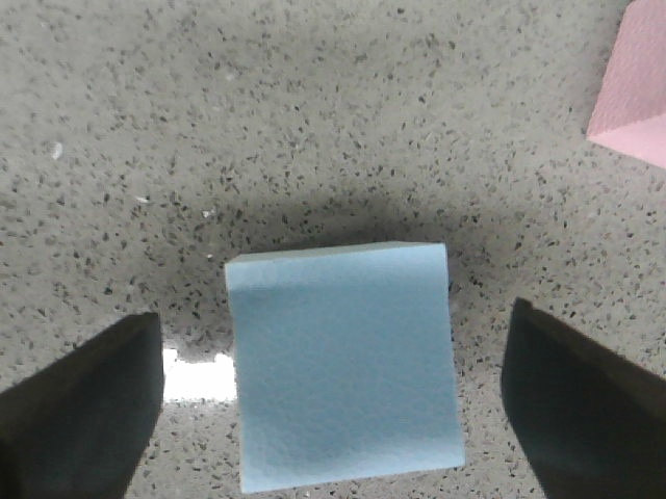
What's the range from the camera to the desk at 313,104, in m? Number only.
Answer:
0.20
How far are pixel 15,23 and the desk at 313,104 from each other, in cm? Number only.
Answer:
11
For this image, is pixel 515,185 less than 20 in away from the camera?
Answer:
yes
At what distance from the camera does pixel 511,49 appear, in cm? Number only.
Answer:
21
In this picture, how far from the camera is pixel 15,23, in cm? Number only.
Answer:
19
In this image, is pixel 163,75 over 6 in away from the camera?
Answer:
yes
